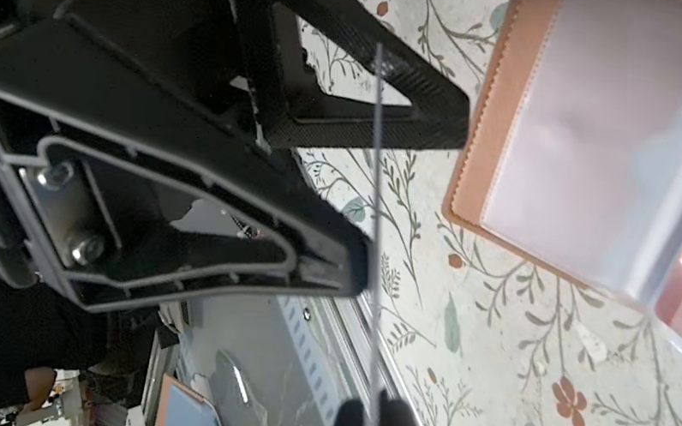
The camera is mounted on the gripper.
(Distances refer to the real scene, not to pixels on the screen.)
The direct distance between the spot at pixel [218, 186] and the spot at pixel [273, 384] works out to 0.473 m.
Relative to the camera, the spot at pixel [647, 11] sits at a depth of 0.161 m.
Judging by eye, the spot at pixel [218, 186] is 0.113 m from the camera.
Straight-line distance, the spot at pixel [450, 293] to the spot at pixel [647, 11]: 0.174 m.
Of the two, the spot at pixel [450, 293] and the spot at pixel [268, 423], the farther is the spot at pixel [268, 423].
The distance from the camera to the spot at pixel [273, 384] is 0.562 m.
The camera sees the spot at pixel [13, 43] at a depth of 0.112 m.
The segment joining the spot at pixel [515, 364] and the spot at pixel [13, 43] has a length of 0.233 m.
